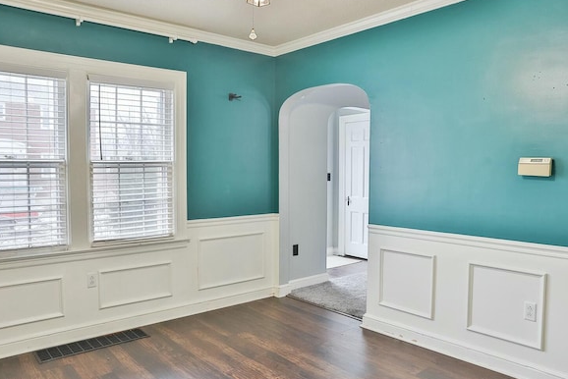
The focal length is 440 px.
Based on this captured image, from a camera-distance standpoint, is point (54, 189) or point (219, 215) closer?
point (54, 189)

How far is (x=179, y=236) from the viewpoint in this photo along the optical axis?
12.9 feet

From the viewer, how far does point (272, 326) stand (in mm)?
3769

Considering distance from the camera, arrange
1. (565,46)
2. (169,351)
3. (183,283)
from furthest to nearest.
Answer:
1. (183,283)
2. (169,351)
3. (565,46)

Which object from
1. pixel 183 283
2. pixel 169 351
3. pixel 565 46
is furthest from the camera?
pixel 183 283

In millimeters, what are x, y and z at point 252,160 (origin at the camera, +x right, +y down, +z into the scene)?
(-326, -295, 4470)

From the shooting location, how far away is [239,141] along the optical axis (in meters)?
4.36

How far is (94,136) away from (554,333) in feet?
11.5

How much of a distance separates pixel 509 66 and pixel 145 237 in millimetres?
3046

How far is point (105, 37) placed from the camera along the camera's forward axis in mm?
3524

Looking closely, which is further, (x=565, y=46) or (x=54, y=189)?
(x=54, y=189)

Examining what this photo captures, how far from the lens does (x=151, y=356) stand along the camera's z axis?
3.16 meters

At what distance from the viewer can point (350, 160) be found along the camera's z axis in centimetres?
658

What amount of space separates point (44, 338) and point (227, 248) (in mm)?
1698

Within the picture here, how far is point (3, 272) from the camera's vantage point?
122 inches

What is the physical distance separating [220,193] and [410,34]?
2.19 meters

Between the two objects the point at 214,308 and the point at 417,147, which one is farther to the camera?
the point at 214,308

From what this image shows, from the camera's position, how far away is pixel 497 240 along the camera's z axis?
9.64 feet

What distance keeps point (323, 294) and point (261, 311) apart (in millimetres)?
819

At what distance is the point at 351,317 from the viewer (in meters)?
3.97

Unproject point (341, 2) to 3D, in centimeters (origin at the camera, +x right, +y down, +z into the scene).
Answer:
(43, -140, 328)

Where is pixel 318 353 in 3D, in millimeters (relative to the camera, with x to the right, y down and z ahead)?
(258, 1215, 3212)

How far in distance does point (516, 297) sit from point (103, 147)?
3.19 metres
